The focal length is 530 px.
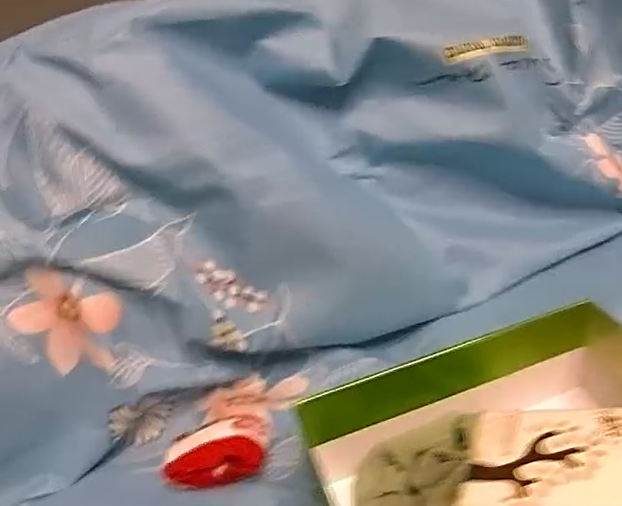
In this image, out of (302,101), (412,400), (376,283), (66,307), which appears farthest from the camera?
(302,101)

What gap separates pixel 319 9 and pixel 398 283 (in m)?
0.252

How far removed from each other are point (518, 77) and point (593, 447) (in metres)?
0.369

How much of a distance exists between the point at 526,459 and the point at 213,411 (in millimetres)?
271

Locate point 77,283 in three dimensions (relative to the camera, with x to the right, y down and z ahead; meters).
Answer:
(-0.167, 0.017, 0.356)

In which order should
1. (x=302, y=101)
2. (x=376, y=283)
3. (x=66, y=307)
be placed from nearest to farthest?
(x=66, y=307)
(x=376, y=283)
(x=302, y=101)

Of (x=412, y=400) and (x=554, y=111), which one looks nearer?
(x=412, y=400)

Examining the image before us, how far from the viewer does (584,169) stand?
0.478 m

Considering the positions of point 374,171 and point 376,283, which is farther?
point 374,171

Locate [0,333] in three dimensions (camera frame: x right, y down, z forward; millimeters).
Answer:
(-233, 51, 347)

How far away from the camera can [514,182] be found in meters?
0.482

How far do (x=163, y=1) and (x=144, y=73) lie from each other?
0.271 feet

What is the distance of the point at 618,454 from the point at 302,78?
379mm

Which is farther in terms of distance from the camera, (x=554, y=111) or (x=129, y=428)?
(x=554, y=111)

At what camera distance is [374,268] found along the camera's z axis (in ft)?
1.364

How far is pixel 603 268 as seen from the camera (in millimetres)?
463

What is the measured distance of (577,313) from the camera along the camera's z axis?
0.998 ft

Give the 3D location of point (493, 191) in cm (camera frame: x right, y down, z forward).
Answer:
(17.5, -6.5, 49.1)

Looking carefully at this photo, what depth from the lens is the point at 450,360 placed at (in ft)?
0.953

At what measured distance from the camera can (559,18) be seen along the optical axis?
475mm

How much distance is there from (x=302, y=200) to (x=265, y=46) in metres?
0.155

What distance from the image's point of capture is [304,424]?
0.896 ft

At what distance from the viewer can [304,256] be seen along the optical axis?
15.66 inches
